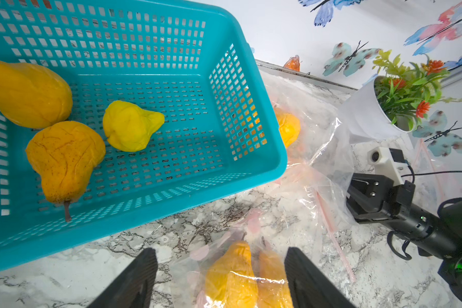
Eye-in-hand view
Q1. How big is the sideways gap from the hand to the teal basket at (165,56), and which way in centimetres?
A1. left 9.0

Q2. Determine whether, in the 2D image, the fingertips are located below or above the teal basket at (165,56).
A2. below

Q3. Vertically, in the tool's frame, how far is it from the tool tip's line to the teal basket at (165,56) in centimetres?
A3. up 9.9

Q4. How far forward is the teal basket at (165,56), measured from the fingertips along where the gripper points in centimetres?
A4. 27.3

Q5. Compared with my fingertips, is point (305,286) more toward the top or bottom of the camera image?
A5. bottom

